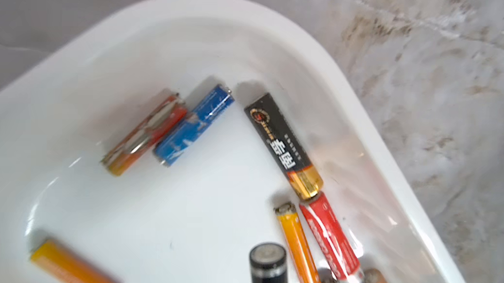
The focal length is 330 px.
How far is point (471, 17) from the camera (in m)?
0.16
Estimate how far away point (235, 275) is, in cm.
16.5
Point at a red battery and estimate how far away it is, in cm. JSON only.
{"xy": [316, 208], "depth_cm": 15.6}
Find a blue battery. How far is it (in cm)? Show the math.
Location: (216, 101)
Edges: (159, 159), (229, 90)
Apparent span = √((229 - 159)² + (159 - 90)²) = 98 px
Physical span ≈ 4.3 cm
Distance from the camera = focal length · physical span / apparent span = 330 · 4.3 / 98 = 14.5 cm
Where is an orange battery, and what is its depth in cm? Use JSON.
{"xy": [51, 257], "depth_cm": 14.9}
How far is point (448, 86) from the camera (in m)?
0.17
